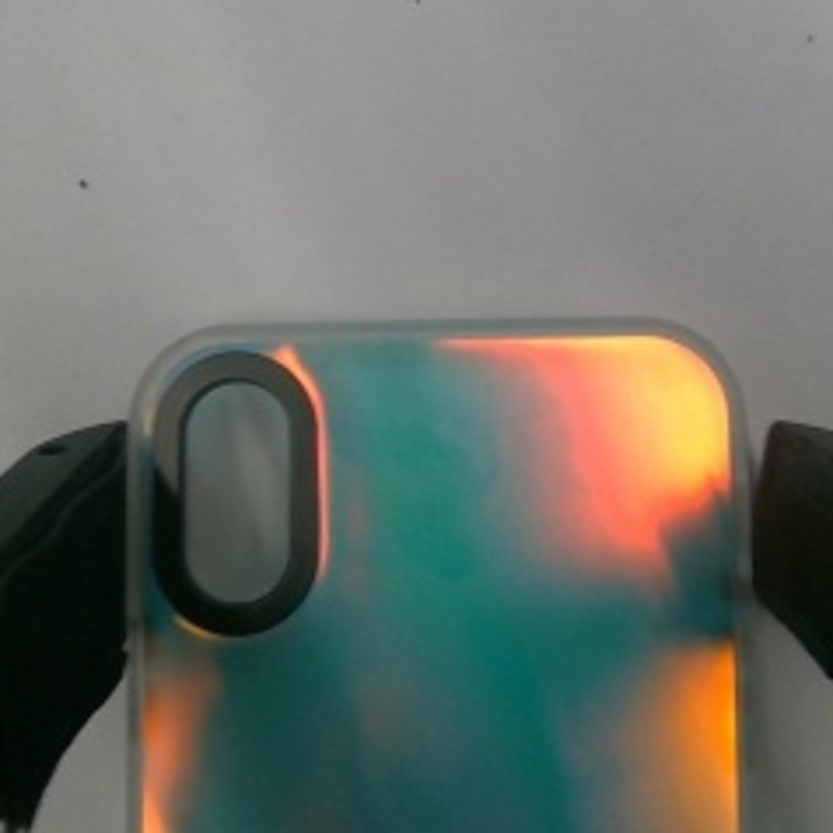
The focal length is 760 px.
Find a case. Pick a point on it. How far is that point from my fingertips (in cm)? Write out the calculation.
Where the fingertips would meet: at (436, 456), depth ~ 11.2 cm
Case: at (467, 680), depth ~ 8.0 cm
Forward = object depth - fingertip depth = 8.0 - 11.2 = -3.2 cm
Right of the fingertips ~ 0.1 cm
Down from the fingertips ~ 2.2 cm
Straight-line distance = sqrt(forward**2 + right**2 + down**2) = sqrt((-3.2)**2 + 0.1**2 + 2.2**2) = 3.9 cm
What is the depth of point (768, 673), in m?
0.102
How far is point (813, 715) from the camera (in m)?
0.102
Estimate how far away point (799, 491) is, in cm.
7.9
